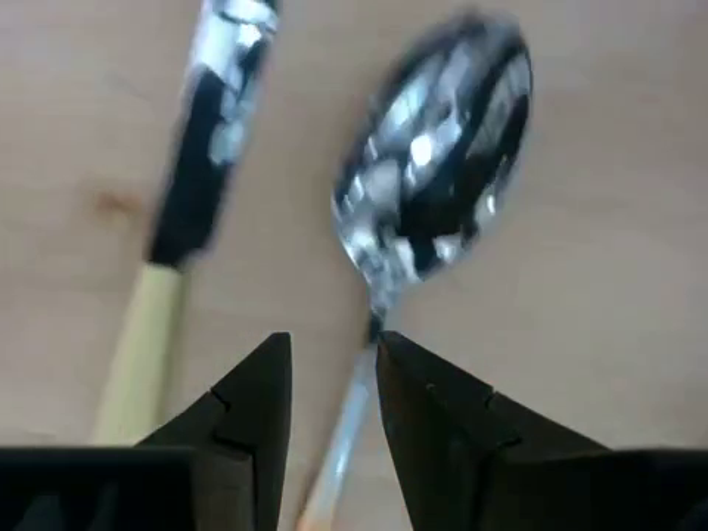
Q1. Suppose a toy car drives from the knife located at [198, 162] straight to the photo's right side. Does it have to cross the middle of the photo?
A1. yes

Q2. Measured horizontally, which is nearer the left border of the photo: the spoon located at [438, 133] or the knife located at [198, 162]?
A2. the knife

